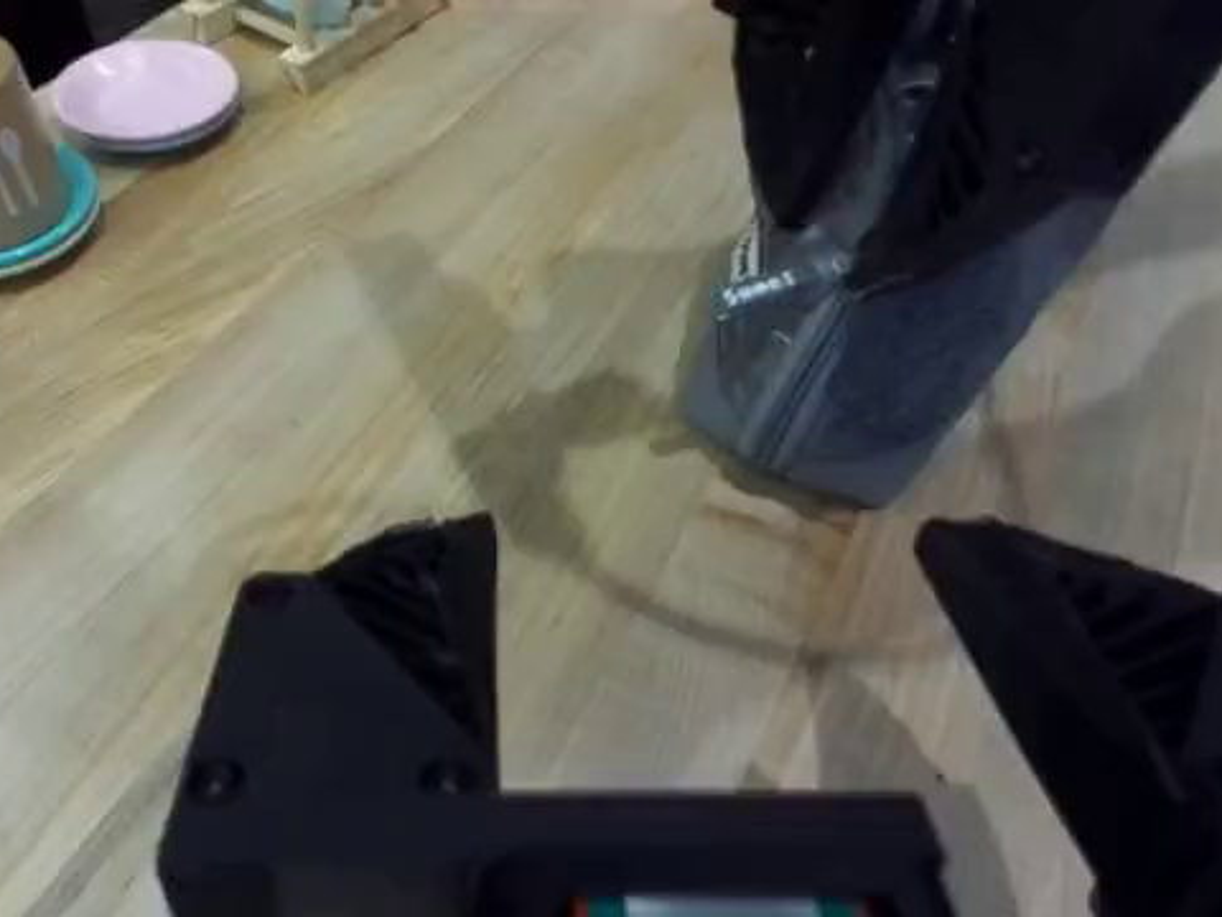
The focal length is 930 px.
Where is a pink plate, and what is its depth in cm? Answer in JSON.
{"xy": [146, 87], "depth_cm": 41.5}
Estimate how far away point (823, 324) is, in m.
0.26
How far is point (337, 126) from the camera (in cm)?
42.0
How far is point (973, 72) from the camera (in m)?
0.20
